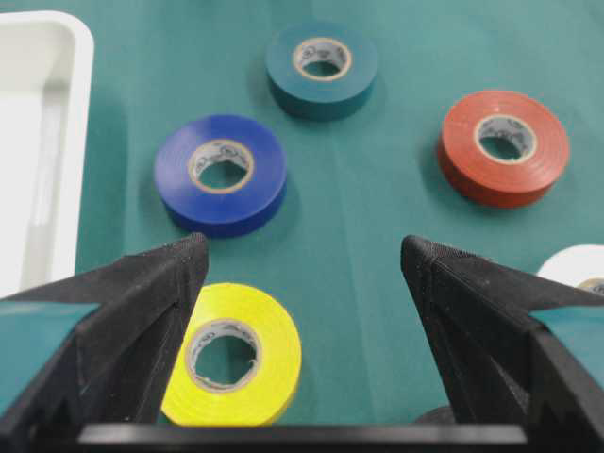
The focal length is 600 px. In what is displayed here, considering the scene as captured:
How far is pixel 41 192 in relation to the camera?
34.8 centimetres

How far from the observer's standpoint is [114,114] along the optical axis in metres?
0.380

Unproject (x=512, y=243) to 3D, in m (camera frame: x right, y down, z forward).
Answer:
(0.124, 0.012, 0.339)

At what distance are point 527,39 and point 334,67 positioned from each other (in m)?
0.140

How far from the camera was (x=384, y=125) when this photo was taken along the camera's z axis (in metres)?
0.379

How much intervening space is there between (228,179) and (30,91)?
0.147 meters

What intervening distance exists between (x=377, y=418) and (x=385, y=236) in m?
0.101

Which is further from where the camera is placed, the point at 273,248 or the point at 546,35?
the point at 546,35

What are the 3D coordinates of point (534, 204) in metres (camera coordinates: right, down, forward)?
(0.142, -0.011, 0.352)

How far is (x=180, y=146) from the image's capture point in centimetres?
34.7

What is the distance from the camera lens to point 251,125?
1.158ft

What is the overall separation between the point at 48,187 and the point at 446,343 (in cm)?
28.2

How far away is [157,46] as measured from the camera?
1.342 feet

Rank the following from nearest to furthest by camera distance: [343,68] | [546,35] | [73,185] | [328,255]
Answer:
1. [73,185]
2. [328,255]
3. [343,68]
4. [546,35]

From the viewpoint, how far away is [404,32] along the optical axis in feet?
1.375

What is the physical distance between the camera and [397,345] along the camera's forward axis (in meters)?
0.308

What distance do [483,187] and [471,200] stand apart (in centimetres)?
1.7

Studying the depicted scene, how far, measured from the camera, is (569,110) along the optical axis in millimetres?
387

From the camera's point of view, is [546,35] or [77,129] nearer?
[77,129]

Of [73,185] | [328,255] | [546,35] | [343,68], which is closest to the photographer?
[73,185]

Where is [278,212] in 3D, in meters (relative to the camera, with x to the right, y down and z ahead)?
(-0.008, -0.006, 0.346)

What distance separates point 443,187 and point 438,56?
0.349 feet
